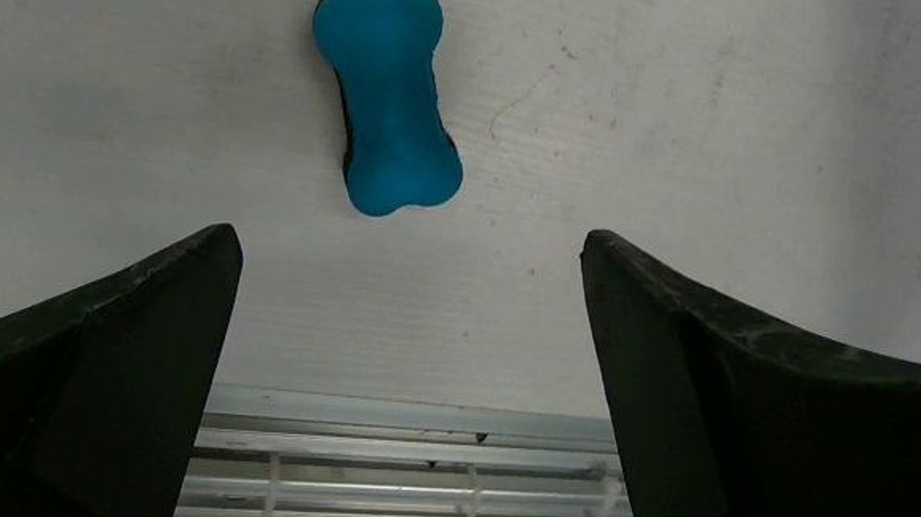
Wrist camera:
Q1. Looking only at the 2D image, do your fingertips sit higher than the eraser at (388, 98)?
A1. no

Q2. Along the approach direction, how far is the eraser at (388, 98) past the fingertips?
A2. 5.8 centimeters

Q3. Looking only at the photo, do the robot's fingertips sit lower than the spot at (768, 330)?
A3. no

